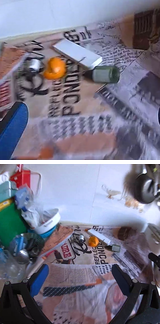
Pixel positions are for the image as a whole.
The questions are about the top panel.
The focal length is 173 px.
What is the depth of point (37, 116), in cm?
34.9
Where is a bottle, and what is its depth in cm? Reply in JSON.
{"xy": [103, 75], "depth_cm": 37.4}
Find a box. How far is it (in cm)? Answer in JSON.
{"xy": [77, 53], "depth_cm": 47.1}
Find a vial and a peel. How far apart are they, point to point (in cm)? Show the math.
Vial: pixel (33, 65), depth ≈ 45.2 cm
Peel: pixel (55, 68), depth ≈ 41.4 cm
Difference across the image ≈ 7.1 cm
Depth difference = 45.2 − 41.4 = 3.8 cm
Distance = √(difference across the image² + depth difference²) = √(7.1² + 3.8²) = 8.1 cm
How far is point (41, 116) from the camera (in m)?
0.348
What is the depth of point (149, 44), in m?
0.471
